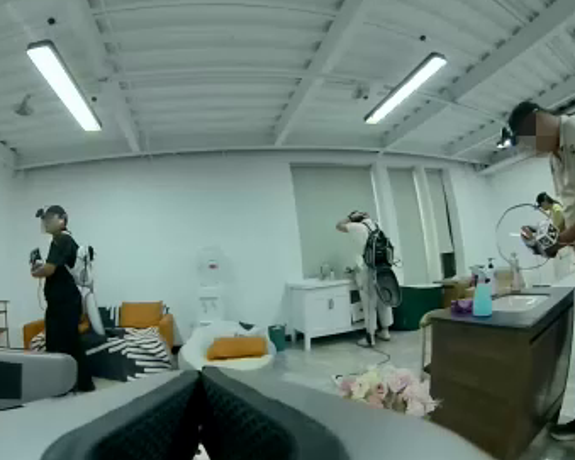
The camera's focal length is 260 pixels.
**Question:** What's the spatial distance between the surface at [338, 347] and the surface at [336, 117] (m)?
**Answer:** 2.87 m

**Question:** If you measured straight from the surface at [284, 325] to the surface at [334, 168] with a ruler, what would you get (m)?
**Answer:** 2.49 m

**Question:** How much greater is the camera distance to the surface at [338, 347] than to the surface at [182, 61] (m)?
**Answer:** 1.08 m

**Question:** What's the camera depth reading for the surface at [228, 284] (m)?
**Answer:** 3.13 m

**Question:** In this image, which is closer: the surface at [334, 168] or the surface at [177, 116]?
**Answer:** the surface at [177, 116]

